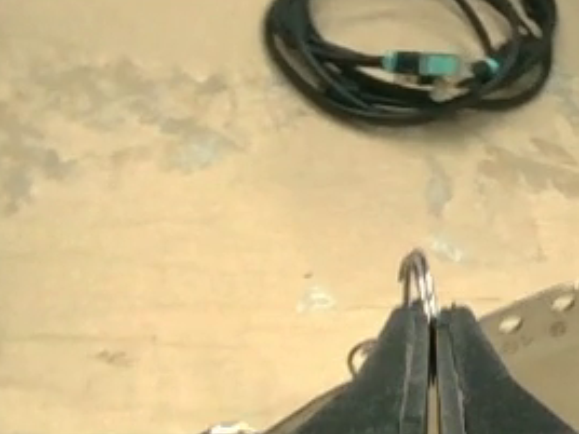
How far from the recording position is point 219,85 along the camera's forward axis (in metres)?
0.525

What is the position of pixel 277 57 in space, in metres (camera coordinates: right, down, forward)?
(-0.005, -0.091, 0.537)

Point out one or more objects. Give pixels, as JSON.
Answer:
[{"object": "coiled cable", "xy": [411, 44]}]

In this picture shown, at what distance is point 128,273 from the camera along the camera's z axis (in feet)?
1.438

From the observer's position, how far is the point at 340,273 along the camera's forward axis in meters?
0.439

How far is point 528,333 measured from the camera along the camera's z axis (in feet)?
0.525

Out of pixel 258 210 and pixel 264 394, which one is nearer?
pixel 264 394

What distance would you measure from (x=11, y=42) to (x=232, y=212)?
178 millimetres

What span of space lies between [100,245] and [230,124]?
0.325 feet

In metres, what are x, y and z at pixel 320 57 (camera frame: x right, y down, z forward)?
(0.018, -0.087, 0.510)

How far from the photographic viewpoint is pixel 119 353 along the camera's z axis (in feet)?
1.345

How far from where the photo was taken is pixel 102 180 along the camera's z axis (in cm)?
47.5

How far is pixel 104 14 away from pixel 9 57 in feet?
0.199

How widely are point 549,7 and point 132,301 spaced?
0.305 meters

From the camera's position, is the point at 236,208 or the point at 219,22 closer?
the point at 236,208

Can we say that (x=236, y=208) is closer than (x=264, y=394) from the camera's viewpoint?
No

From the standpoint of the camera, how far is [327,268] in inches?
17.31

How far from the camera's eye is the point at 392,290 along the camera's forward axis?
432 millimetres
